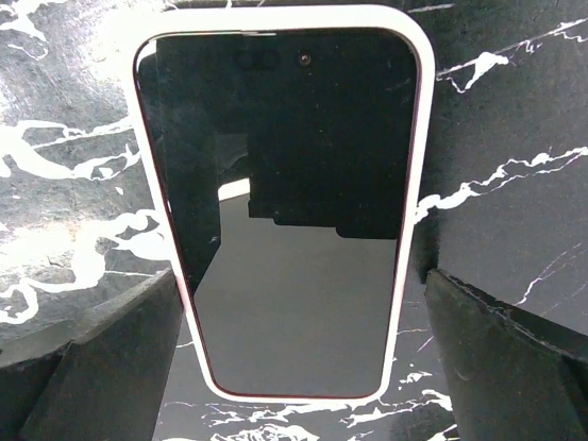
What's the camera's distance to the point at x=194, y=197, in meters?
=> 0.123 m.
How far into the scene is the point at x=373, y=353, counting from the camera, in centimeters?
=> I'd say 16.3 cm.
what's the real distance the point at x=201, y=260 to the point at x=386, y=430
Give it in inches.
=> My estimate is 5.6 in.
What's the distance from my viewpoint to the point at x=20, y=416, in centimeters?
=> 6.6 cm, roughly.
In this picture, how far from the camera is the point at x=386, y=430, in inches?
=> It's 8.3 in away.
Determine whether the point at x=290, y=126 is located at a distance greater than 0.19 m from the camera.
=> no
